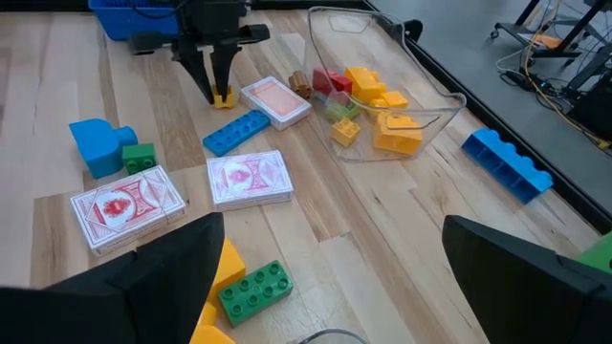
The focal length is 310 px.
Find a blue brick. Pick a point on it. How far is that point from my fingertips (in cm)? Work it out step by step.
Where the fingertips would meet: at (336, 226), depth ~ 10.9 cm
Blue brick: at (526, 181), depth ~ 44.6 cm
Ahead = object depth - fingertip depth = 44.6 - 10.9 = 33.7 cm
Right of the fingertips ~ 30.6 cm
Down from the fingertips ~ -0.7 cm
Distance = sqrt(ahead**2 + right**2 + down**2) = sqrt(33.7**2 + 30.6**2 + (-0.7)**2) = 45.5 cm
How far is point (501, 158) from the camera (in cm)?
46.6
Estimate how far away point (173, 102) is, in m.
0.449
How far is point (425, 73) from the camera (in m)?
0.639
